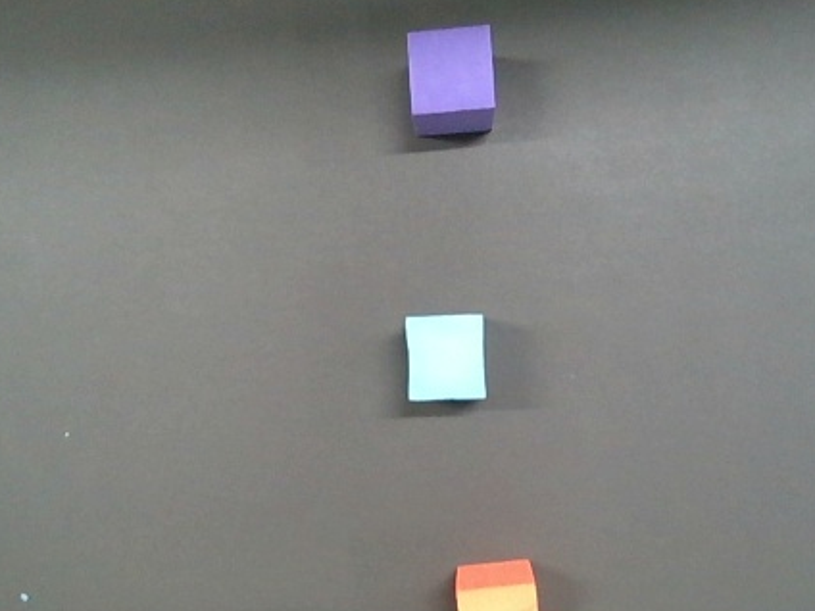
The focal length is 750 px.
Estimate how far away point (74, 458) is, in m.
0.627
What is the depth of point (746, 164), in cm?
57.3
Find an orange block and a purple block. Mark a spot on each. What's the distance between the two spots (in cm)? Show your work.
Orange block: at (496, 592), depth ≈ 55.9 cm
Purple block: at (454, 58), depth ≈ 51.8 cm
Offset in the image plane ≈ 38.6 cm
Depth offset = 55.9 - 51.8 = 4.1 cm
Straight-line distance = √(offset in the image plane² + depth offset²) = √(38.6² + 4.1²) = 38.8 cm
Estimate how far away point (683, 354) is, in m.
0.587
